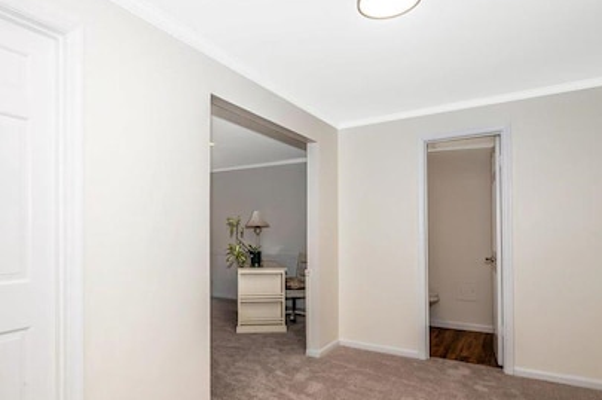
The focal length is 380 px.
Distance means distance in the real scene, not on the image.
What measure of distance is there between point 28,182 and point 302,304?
5109 mm

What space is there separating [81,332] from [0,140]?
2.77 ft

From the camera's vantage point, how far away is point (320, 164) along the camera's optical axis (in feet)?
12.9

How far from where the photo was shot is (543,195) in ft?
11.3

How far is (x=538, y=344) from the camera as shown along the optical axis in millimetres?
3335

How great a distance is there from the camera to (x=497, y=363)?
3656 mm

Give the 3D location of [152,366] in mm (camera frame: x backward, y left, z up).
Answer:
(-1890, 788, -880)

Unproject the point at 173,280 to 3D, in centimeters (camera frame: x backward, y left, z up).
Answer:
(-206, 73, -45)

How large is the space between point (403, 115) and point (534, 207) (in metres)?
1.41

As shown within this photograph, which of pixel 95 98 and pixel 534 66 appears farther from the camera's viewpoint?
pixel 534 66

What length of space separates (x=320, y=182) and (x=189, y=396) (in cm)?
239

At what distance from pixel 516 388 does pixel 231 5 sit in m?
3.36

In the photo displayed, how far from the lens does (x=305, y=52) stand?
2.65 meters

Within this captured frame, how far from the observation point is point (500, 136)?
3.66 m

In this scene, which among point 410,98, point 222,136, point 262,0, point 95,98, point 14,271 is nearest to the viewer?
point 14,271

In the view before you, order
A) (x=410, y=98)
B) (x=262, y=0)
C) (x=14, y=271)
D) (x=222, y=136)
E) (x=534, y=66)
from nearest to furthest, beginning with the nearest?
(x=14, y=271), (x=262, y=0), (x=534, y=66), (x=410, y=98), (x=222, y=136)

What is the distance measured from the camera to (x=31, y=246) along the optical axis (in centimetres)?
148

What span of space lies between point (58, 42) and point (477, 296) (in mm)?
5008

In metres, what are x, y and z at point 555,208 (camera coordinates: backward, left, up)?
(-3.39, -2.05, -0.09)

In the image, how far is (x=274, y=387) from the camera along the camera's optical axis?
2.90 meters

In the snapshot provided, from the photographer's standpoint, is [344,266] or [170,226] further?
[344,266]

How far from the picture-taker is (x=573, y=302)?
327cm

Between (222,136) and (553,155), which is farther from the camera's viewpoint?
(222,136)
